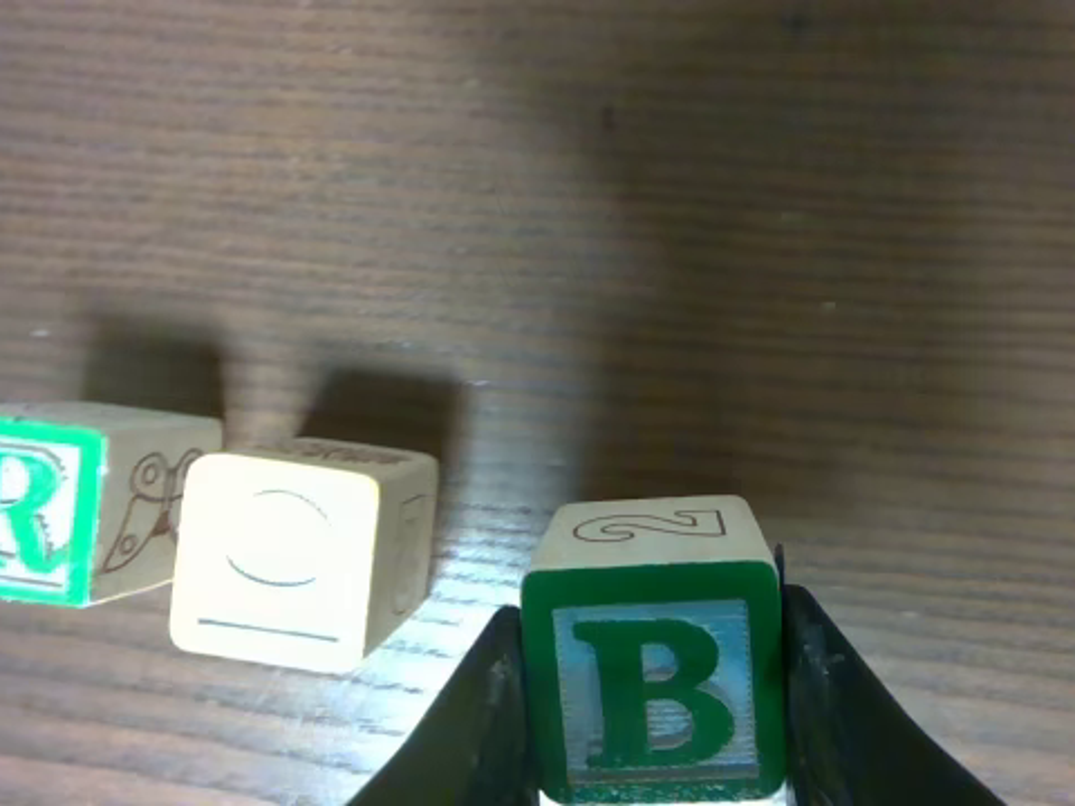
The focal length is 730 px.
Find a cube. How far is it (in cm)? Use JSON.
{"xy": [303, 567], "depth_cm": 10.7}
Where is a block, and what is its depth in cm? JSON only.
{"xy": [650, 583], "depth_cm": 8.3}
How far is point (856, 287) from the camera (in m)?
0.13
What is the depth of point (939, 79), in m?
0.13
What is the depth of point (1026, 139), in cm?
12.9
